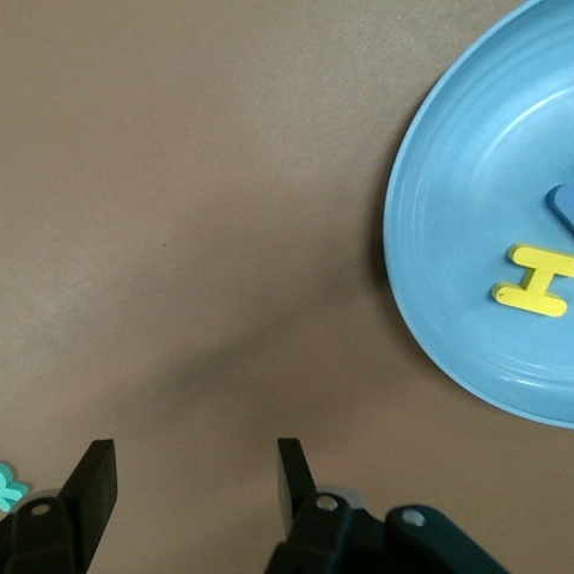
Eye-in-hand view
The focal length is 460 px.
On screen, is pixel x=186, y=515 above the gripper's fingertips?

nope

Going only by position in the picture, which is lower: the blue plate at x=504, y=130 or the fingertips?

the fingertips

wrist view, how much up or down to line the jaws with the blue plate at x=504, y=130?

up: 125 mm

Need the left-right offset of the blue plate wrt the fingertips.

right: 137 mm

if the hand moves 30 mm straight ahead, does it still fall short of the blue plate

yep

